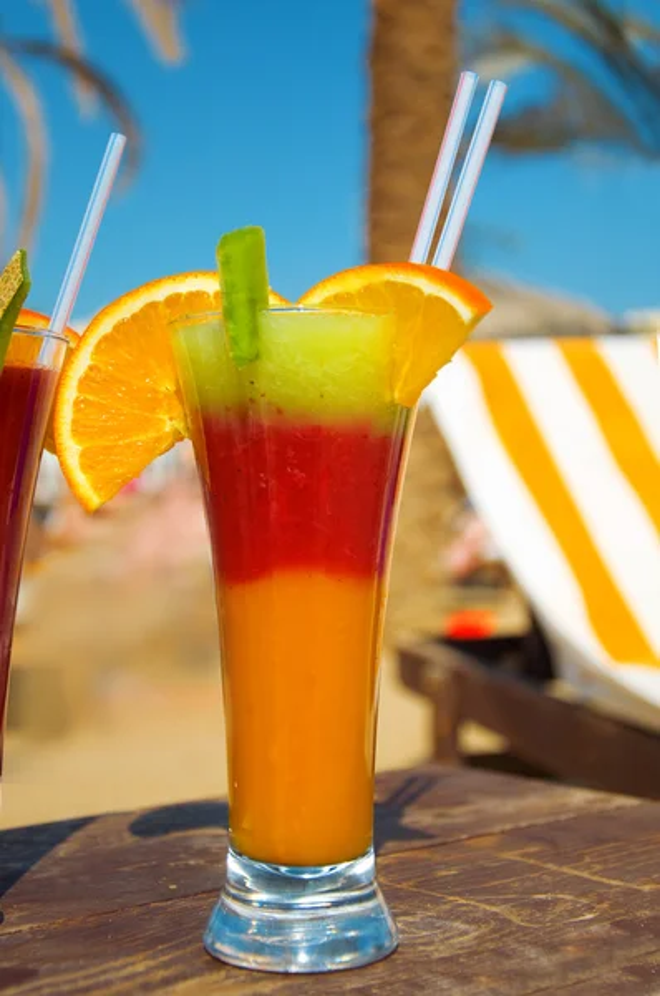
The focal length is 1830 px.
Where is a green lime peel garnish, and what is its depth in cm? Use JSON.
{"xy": [242, 289], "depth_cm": 49.7}
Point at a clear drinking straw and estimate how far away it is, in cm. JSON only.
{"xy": [87, 233], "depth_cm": 56.2}
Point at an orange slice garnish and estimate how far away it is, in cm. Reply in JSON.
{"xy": [126, 387], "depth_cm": 55.8}
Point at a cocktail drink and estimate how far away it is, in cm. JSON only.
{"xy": [287, 532], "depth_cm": 51.3}
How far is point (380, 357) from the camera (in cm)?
51.3
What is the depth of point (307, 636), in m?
0.516
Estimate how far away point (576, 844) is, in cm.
62.4
